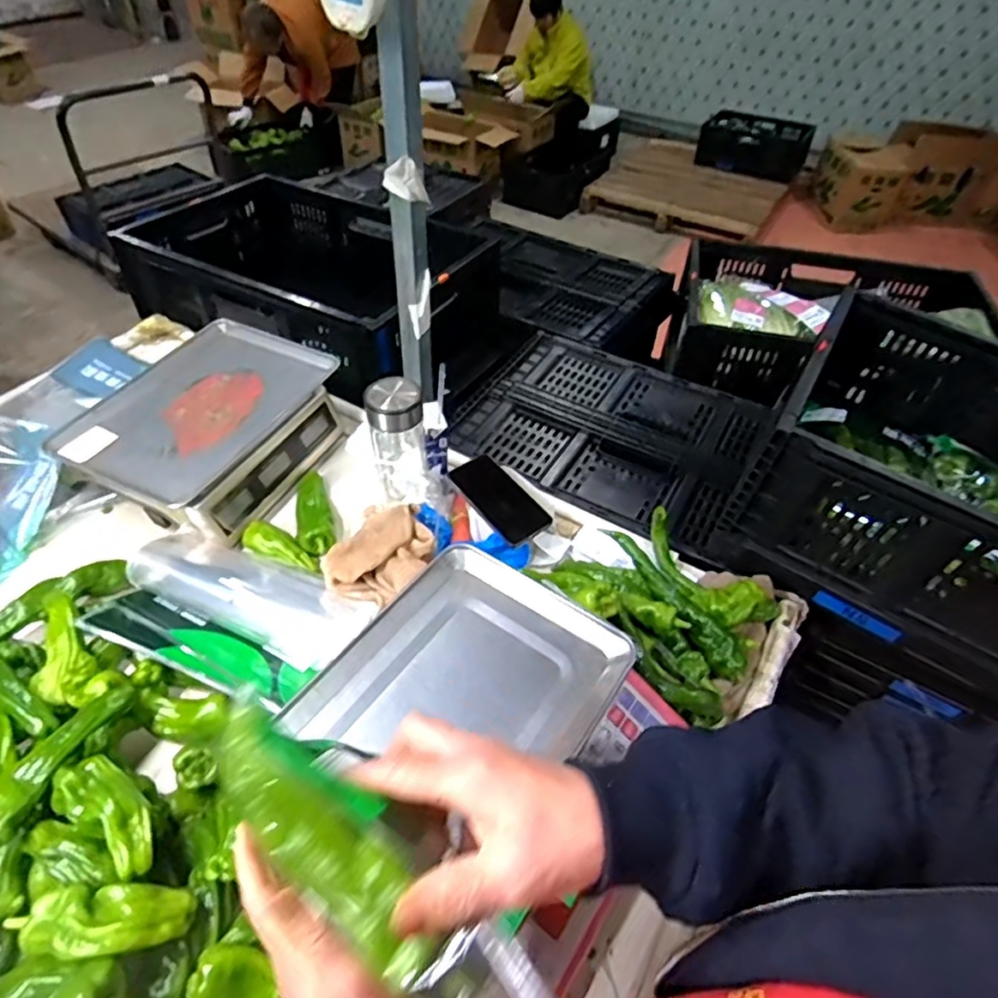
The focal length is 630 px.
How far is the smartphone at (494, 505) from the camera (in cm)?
80.8
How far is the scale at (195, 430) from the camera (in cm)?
90.5
